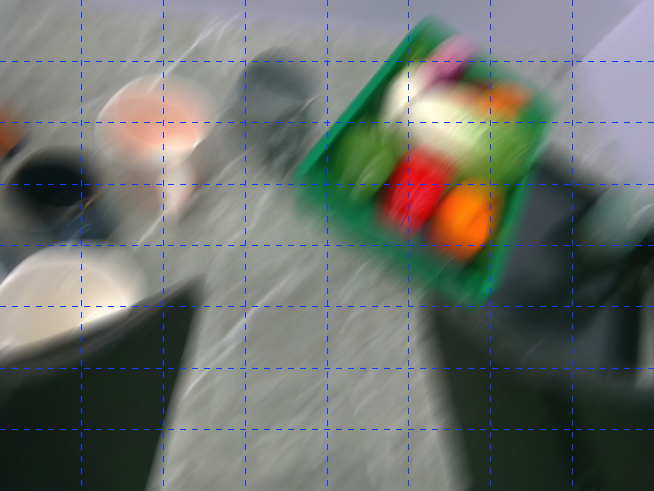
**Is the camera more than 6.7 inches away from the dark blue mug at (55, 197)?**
yep

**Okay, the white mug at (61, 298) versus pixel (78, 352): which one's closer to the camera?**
pixel (78, 352)

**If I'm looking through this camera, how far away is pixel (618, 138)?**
29.7 inches

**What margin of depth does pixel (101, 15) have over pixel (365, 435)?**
4.6 inches

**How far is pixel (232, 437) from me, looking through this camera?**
13.8 inches

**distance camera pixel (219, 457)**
13.4 inches

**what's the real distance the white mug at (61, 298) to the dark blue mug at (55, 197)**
4.9 inches

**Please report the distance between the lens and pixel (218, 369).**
14.6 inches

